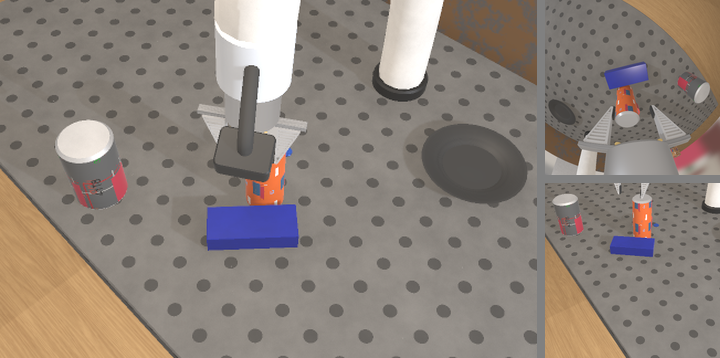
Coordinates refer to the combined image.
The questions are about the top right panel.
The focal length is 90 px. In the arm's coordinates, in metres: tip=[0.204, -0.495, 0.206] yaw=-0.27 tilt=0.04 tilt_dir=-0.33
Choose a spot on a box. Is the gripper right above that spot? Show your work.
Box: at (626, 75)
Spot straight below the gripper: (626, 75)
Error right in the image ~ 0.001 m
Error up in the image ~ 0.001 m
Image right, in the arm's axes = (cos(yaw), sin(yaw)) = (cos(-0.27), sin(-0.27)) = (0.964, -0.267)
Image up, in the arm's axes = (-sin(yaw), cos(yaw)) = (0.267, 0.964)
Move = error right * image right + error up * image up = 0.001 * (0.964, -0.267) + 0.001 * (0.267, 0.964) = (0.001, 0.001) m
Goal = tip + move = (0.204, -0.495) + (0.001, 0.001) = (0.205, -0.494) m
Distance to move = sqrt(0.001**2 + 0.001**2) = 0.001 m
Lined up (within 0.02 m)? 0.001 < 0.02, so yes
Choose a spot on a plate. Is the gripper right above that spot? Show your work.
Plate: at (561, 112)
Spot straight below the gripper: (626, 75)
Error right in the image ~ -0.299 m
Error up in the image ~ -0.178 m
Image right, in the arm's axes = (cos(yaw), sin(yaw)) = (cos(-0.27), sin(-0.27)) = (0.964, -0.267)
Image up, in the arm's axes = (-sin(yaw), cos(yaw)) = (0.267, 0.964)
Move = error right * image right + error up * image up = -0.299 * (0.964, -0.267) + (-0.178) * (0.267, 0.964) = (-0.336, -0.092) m
Goal = tip + move = (0.204, -0.495) + (-0.336, -0.092) = (-0.132, -0.587) m
Distance to move = sqrt((-0.336)**2 + (-0.092)**2) = 0.348 m
Lined up (within 0.02 m)? 0.348 >= 0.02, so no
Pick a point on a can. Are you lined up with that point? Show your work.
Can: at (626, 107)
Spot straight below the gripper: (626, 75)
Error right in the image ~ -0.006 m
Error up in the image ~ -0.037 m
Image right, in the arm's axes = (cos(yaw), sin(yaw)) = (cos(-0.27), sin(-0.27)) = (0.964, -0.267)
Image up, in the arm's axes = (-sin(yaw), cos(yaw)) = (0.267, 0.964)
Move = error right * image right + error up * image up = -0.006 * (0.964, -0.267) + (-0.037) * (0.267, 0.964) = (-0.016, -0.034) m
Goal = tip + move = (0.204, -0.495) + (-0.016, -0.034) = (0.188, -0.529) m
Distance to move = sqrt((-0.016)**2 + (-0.034)**2) = 0.038 m
Lined up (within 0.02 m)? 0.038 >= 0.02, so no
